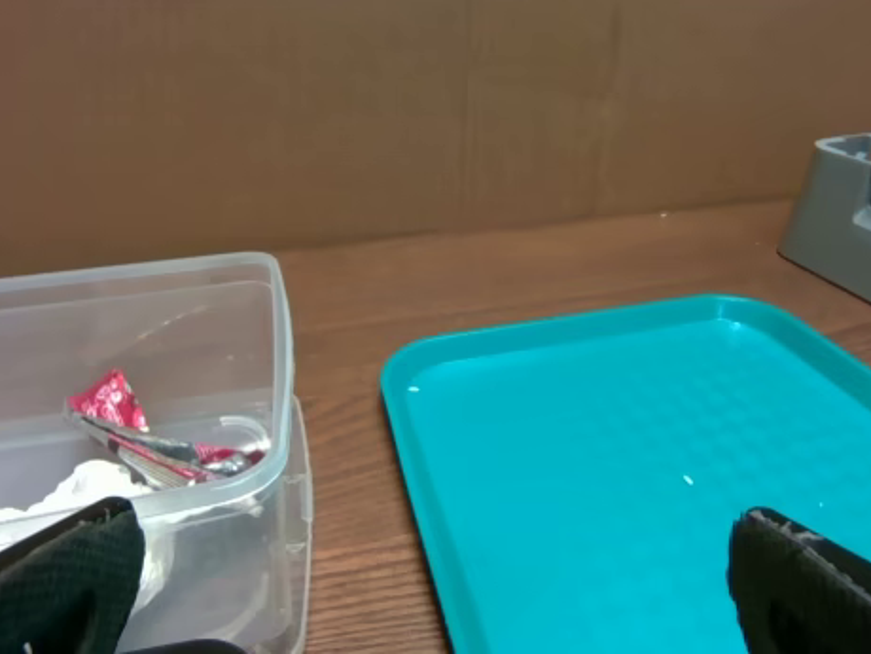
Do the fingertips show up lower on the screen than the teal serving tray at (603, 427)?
yes
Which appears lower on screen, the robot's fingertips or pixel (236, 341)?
the robot's fingertips
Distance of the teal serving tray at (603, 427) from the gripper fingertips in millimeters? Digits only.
290
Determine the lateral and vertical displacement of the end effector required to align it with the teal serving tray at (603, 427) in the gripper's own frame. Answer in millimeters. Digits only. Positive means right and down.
[98, 149]
